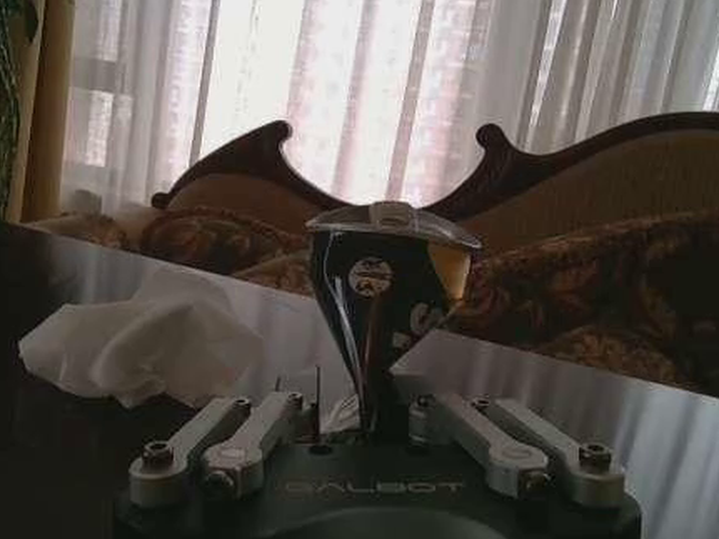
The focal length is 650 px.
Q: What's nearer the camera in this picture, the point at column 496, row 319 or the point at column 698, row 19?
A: the point at column 496, row 319
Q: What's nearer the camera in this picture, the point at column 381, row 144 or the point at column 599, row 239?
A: the point at column 599, row 239
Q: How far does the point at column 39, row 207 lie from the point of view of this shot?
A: 2.49 m
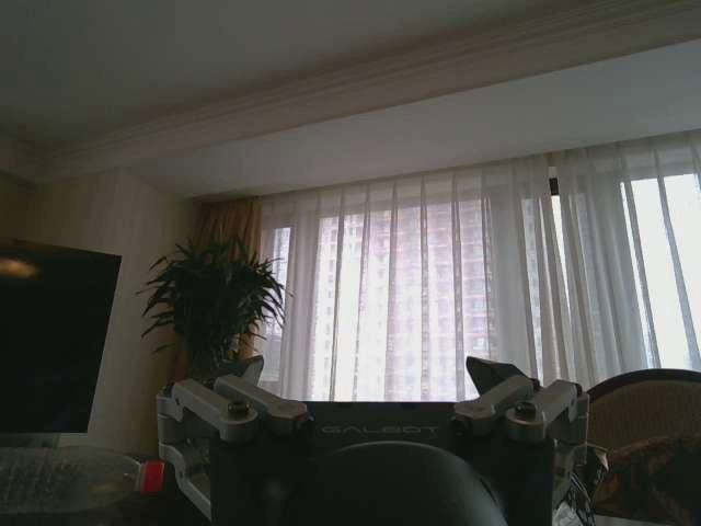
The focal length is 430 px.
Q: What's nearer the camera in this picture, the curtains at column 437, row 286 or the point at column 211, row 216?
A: the curtains at column 437, row 286
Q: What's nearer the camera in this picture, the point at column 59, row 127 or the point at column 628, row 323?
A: the point at column 628, row 323
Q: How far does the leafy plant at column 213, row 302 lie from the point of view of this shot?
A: 2.12 m
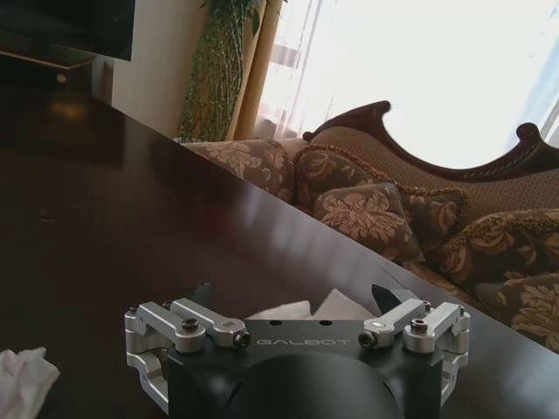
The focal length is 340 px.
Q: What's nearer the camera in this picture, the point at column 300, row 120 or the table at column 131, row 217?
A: the table at column 131, row 217
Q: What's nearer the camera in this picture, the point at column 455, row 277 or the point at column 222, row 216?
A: the point at column 222, row 216
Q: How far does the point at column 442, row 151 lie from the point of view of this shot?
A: 1.91 m
